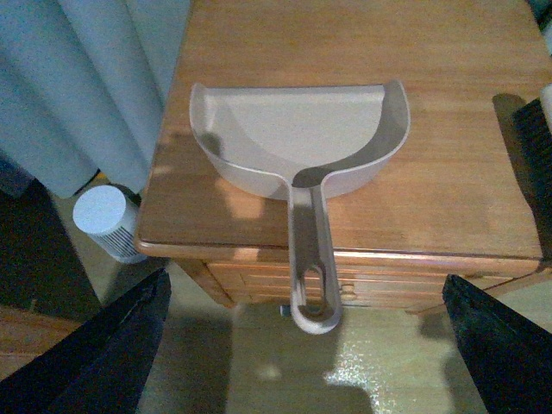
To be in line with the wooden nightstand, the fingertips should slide 182 millimetres right.
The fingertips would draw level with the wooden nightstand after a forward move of 226 millimetres.
